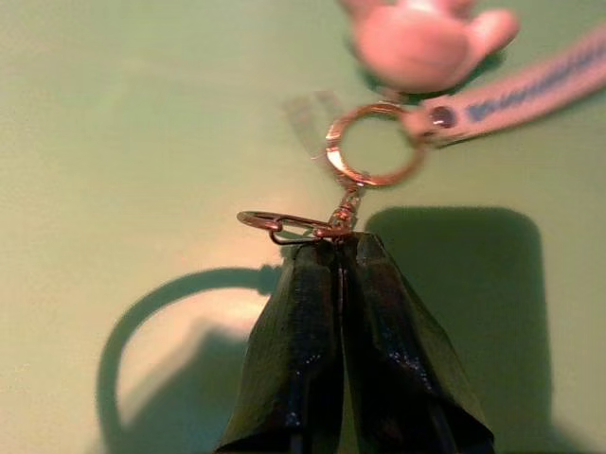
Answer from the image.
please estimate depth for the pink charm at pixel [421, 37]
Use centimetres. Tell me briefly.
From the lens, the pink charm at pixel [421, 37] is about 11.5 centimetres away.
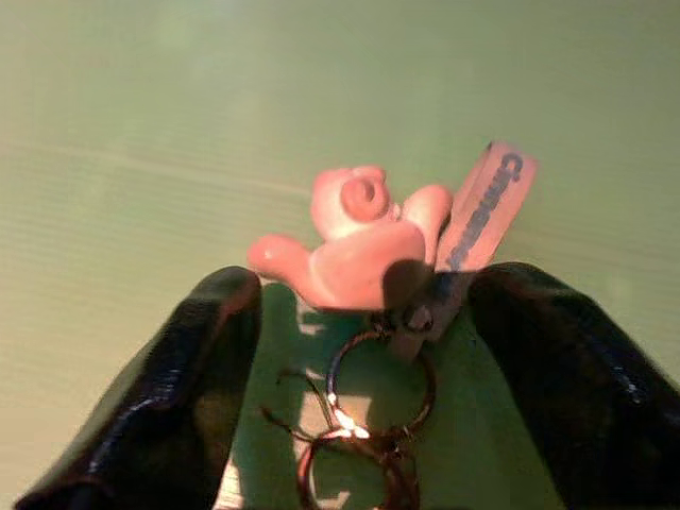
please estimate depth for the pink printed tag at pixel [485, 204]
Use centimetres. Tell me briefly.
From the lens, the pink printed tag at pixel [485, 204] is about 10.7 centimetres away.
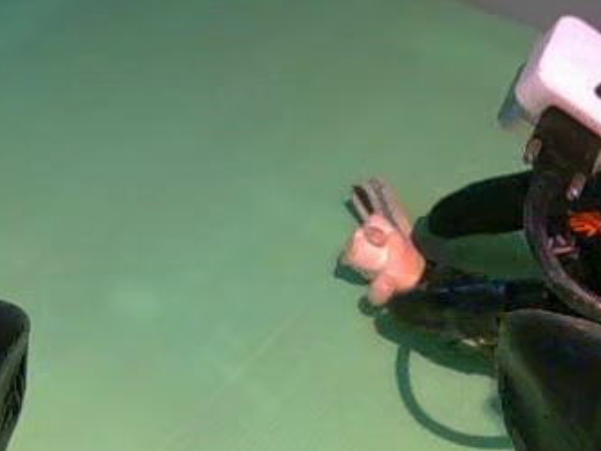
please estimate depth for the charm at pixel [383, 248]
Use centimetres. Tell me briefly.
From the lens, the charm at pixel [383, 248] is about 34.7 centimetres away.
